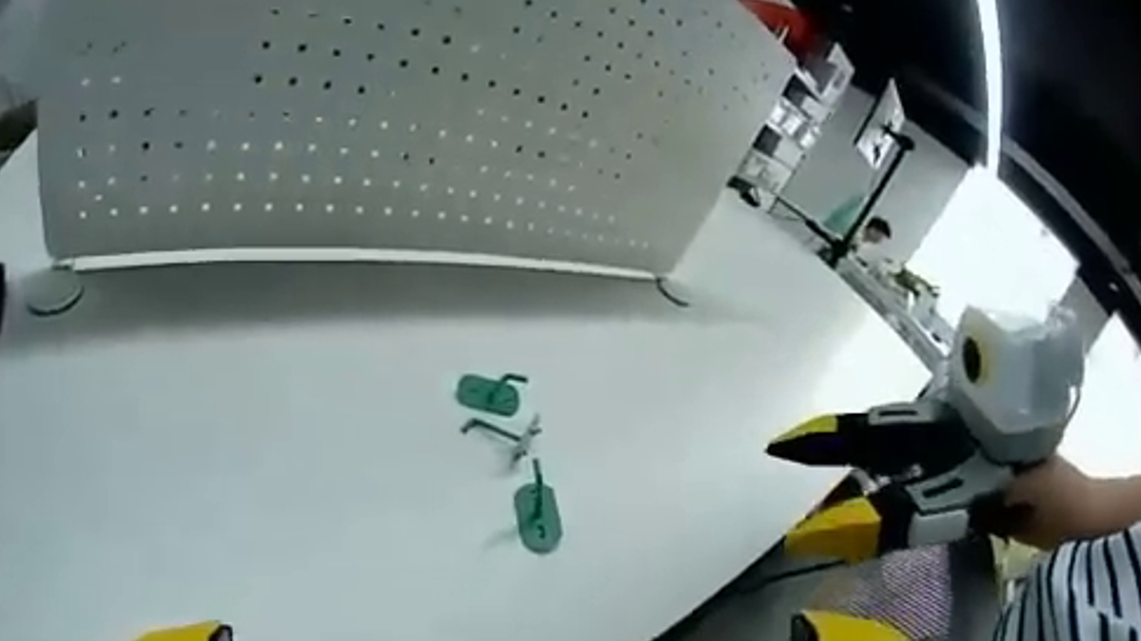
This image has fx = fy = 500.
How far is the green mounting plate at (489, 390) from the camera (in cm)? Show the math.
Real span ≈ 4.6 cm
Edge pixels: (456, 395), (520, 395)
Apparent span = 520 - 456 = 64 px
Distance = focal length · real span / apparent span = 500 · 4.6 / 64 = 35.9 cm
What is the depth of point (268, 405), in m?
0.28
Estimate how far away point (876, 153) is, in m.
1.58
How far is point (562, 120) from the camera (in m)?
0.40
